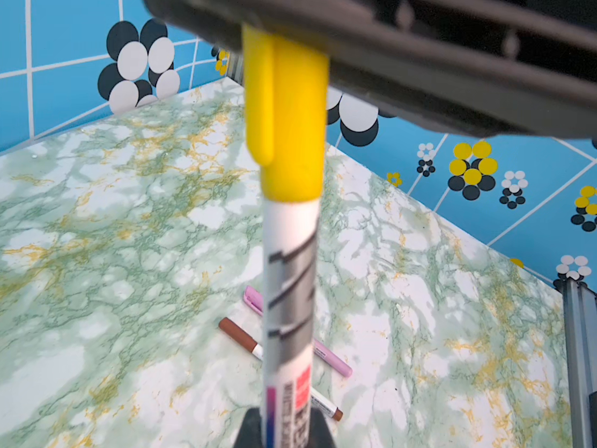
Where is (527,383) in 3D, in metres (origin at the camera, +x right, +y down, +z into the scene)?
(0.273, 0.179, 0.449)

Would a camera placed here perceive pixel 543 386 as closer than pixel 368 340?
No

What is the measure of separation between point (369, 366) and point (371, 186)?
0.316 meters

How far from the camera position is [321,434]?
0.082 meters

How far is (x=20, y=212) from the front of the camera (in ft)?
1.202

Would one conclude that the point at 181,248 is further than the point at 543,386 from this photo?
No

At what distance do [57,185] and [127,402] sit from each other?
0.841 ft

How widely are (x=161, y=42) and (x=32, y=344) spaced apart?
0.462m

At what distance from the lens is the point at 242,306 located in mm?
385

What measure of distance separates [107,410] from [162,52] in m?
0.508

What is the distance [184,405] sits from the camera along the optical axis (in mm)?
302

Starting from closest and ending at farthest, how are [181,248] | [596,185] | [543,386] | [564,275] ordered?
1. [181,248]
2. [543,386]
3. [596,185]
4. [564,275]

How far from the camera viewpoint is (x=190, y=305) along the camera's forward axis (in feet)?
1.199

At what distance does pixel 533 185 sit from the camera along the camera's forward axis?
1.976 feet

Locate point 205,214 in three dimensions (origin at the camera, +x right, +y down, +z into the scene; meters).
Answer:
(-0.119, -0.013, 0.454)

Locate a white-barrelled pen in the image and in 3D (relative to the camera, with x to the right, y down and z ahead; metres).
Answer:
[288, 284], at (-0.002, 0.009, 0.062)

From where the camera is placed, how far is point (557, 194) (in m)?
0.592

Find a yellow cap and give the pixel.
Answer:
(293, 116)

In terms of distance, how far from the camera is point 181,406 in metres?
0.301
